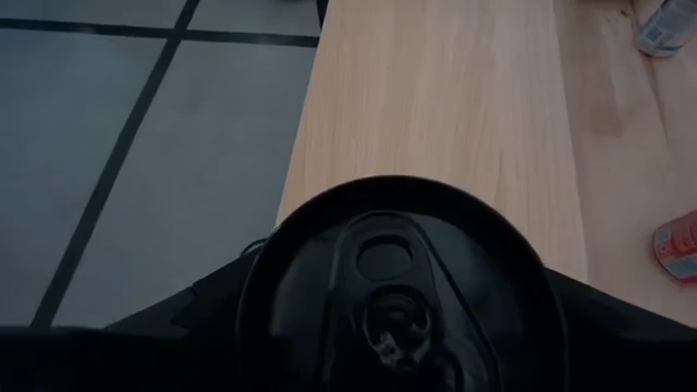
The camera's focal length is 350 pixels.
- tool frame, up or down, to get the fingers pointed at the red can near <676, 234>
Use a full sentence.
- In the gripper's frame, pointing straight at the red can near <676, 234> requires the gripper to move down.
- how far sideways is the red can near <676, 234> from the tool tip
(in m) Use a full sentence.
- The horizontal offset in the image from the tool tip to the red can near <676, 234> is 0.292 m to the right.
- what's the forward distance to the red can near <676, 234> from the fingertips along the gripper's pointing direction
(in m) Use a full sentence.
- The forward distance from the fingertips along the gripper's pointing direction to the red can near <676, 234> is 0.198 m.
